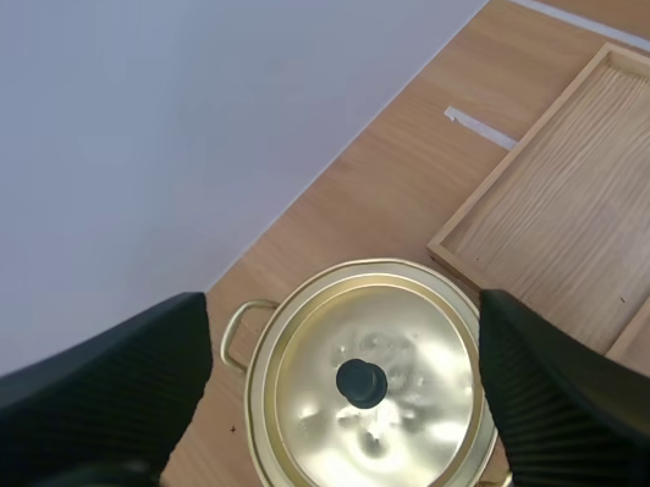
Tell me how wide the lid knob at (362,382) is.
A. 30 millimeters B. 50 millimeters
A.
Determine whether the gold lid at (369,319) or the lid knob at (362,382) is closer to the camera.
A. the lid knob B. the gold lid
A.
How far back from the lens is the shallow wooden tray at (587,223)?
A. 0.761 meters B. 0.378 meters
B.
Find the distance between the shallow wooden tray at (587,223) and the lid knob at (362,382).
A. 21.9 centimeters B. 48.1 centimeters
A.
